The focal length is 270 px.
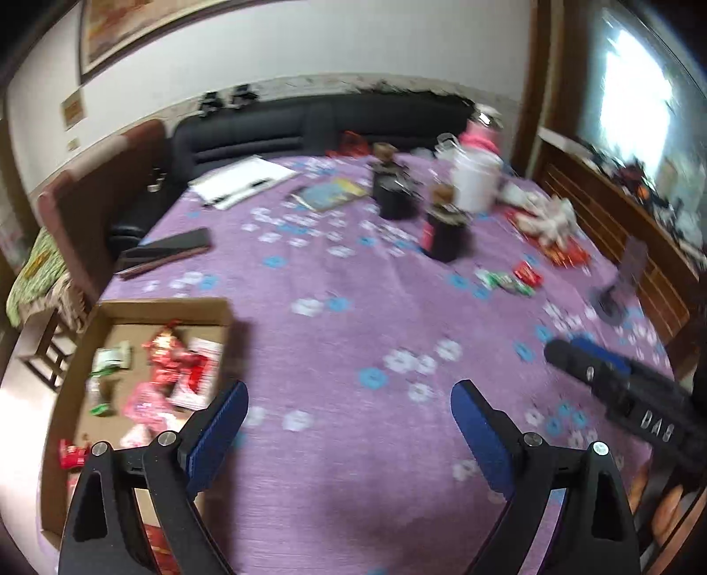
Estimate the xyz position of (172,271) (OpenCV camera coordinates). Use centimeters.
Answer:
(-24.7, -4.7, 31.8)

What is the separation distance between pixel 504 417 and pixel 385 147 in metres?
0.441

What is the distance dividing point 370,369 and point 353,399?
0.032 metres

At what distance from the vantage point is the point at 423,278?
12.24 inches

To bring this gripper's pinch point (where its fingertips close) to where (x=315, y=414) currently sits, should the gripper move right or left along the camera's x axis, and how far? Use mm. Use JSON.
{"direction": "left", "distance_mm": 28}

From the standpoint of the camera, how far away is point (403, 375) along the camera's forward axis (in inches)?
9.15

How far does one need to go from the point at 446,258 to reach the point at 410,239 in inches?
2.45

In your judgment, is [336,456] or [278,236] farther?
[278,236]

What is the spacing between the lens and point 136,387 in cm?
19.2

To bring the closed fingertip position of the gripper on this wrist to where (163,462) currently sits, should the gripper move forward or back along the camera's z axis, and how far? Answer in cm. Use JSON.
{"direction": "back", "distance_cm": 7.5}

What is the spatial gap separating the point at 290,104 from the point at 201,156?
556 millimetres

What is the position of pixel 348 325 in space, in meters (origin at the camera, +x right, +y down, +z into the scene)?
(-0.001, 0.021, 0.268)

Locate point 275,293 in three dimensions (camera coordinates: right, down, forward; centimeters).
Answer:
(-8.2, -1.3, 29.7)

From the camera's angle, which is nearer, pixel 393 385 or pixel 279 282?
pixel 393 385

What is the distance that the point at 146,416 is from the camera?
17.3cm

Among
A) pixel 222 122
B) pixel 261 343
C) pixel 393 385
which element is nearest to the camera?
pixel 393 385

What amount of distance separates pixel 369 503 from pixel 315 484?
4.3 centimetres

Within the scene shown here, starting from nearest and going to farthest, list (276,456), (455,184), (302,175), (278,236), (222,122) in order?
(276,456) < (278,236) < (455,184) < (302,175) < (222,122)

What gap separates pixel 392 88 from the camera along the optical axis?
115.7cm

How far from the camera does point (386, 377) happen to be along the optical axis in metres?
0.232

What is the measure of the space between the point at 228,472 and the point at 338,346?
151mm

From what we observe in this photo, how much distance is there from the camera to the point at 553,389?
21.2 cm

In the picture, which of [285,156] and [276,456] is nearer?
[276,456]

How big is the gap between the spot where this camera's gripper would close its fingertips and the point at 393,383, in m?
0.110

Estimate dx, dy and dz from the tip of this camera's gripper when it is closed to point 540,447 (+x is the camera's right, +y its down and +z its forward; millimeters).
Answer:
(60, 10, -70)

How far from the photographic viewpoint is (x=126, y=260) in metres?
0.310

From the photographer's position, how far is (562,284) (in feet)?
0.959
